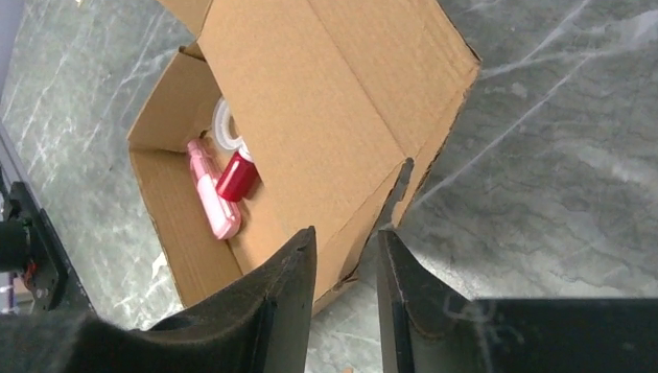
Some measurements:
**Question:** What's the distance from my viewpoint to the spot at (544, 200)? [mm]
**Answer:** About 199 millimetres.

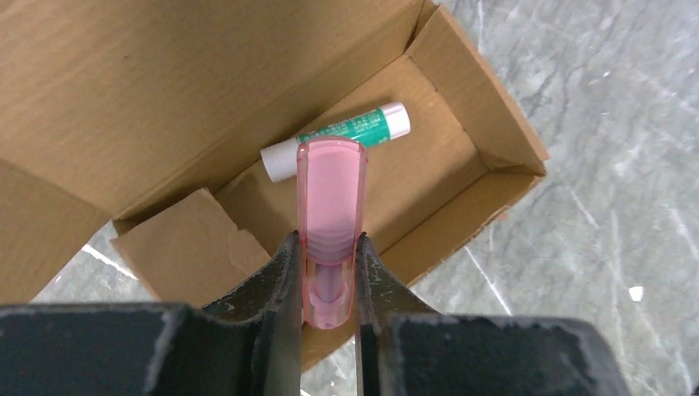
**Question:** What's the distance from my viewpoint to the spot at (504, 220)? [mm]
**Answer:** About 220 millimetres.

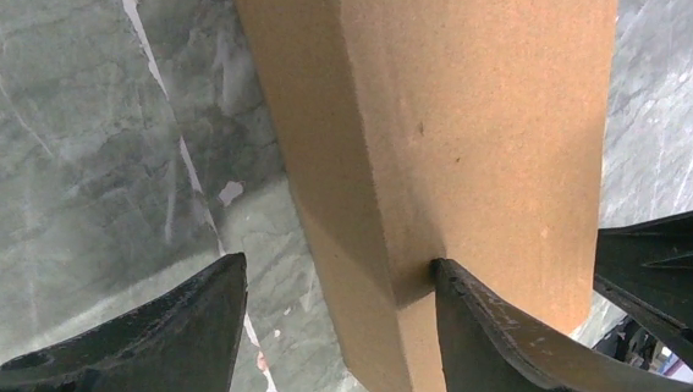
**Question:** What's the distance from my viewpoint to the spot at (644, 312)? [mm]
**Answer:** About 213 millimetres.

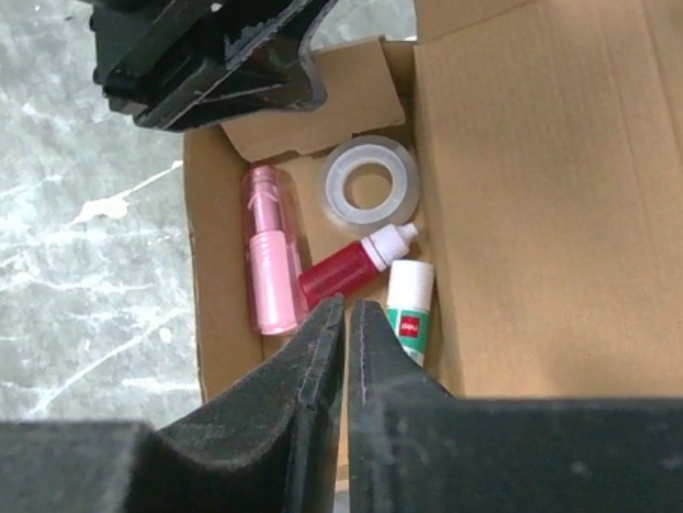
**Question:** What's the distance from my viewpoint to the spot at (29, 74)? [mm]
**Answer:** About 407 millimetres.

